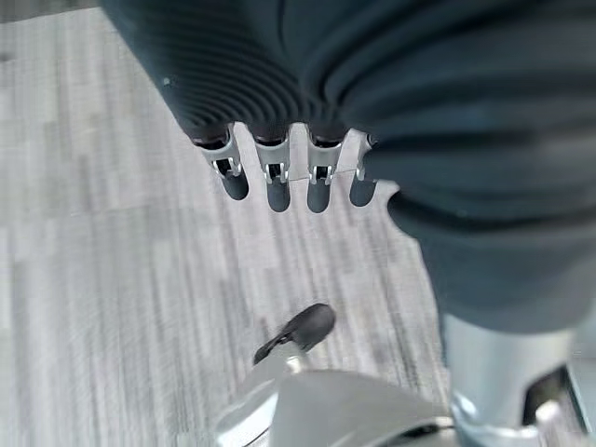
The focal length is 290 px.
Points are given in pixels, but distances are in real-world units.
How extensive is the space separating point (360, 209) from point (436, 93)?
0.56 metres

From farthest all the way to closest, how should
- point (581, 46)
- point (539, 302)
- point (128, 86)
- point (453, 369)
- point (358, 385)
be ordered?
point (128, 86) > point (358, 385) > point (453, 369) > point (539, 302) > point (581, 46)

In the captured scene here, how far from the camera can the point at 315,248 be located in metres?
0.58

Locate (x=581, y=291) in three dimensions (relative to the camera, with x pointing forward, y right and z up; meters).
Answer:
(0.064, 0.061, -0.011)

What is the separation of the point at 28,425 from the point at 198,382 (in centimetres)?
28.0

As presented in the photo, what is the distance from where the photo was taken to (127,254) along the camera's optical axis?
541mm

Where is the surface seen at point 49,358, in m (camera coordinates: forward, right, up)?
(0.494, -0.432, -0.199)

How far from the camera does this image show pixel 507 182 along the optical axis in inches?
2.05

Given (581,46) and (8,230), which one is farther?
(8,230)

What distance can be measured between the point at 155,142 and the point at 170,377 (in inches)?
17.66

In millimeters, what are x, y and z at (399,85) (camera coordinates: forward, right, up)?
(53, 17, 28)

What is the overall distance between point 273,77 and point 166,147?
0.60 m

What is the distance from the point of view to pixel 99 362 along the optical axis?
1.640ft

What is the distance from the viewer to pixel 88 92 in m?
0.60

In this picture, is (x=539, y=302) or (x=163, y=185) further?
(x=163, y=185)

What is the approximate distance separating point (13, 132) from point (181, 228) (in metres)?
0.38

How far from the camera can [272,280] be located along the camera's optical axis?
1.820 feet

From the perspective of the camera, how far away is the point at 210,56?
69 millimetres

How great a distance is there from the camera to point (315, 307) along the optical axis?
0.55 meters

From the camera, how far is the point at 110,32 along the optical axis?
63.0cm

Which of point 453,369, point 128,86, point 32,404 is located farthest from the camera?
point 128,86

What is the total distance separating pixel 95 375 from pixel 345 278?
0.47 m

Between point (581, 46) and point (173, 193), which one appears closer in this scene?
point (581, 46)
